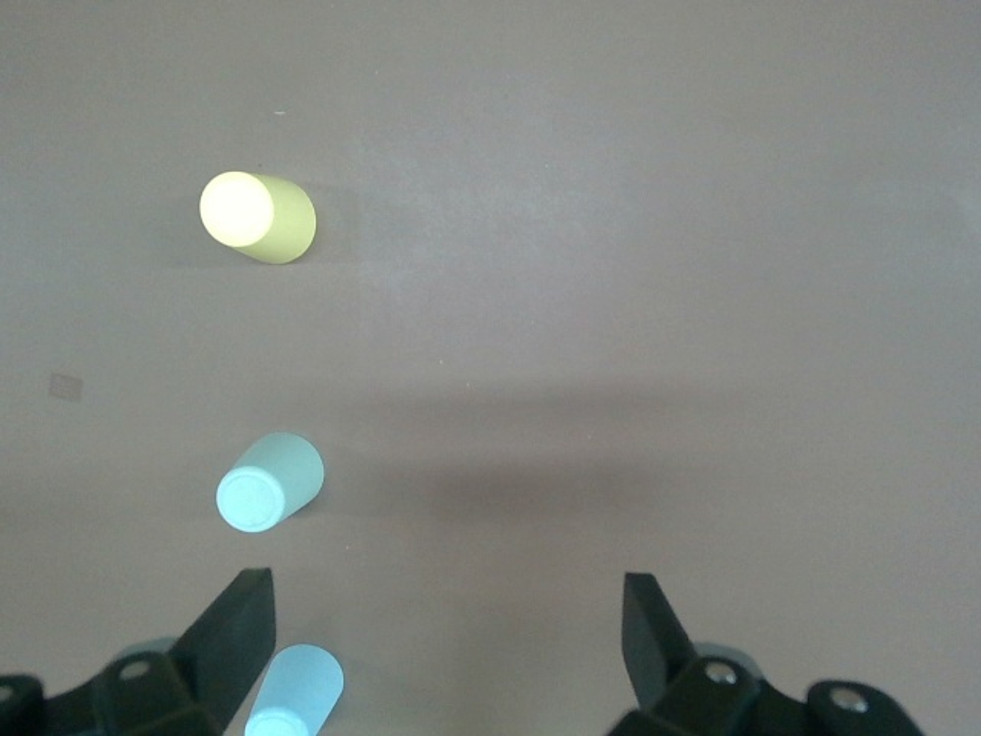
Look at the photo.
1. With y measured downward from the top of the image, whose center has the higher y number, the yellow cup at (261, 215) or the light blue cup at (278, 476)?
the light blue cup
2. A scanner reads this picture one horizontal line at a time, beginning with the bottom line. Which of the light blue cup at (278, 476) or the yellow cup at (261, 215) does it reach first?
the light blue cup
